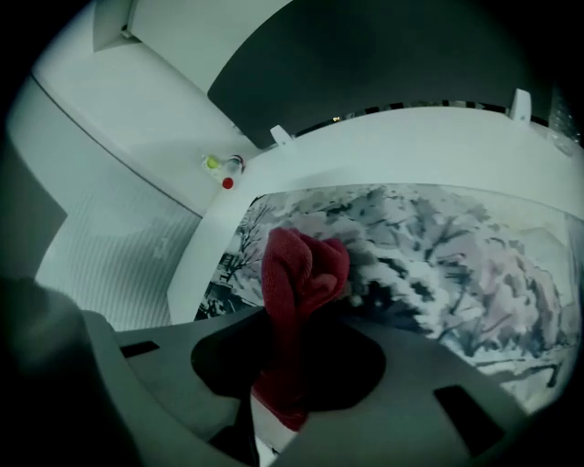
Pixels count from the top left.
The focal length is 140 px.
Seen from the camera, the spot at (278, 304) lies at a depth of 8.5cm.
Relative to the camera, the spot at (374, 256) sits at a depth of 10.0cm.
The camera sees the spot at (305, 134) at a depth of 30.9cm.
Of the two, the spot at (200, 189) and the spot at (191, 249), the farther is the spot at (200, 189).
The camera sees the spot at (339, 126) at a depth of 23.8cm.
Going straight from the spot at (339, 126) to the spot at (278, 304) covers 33.4cm.
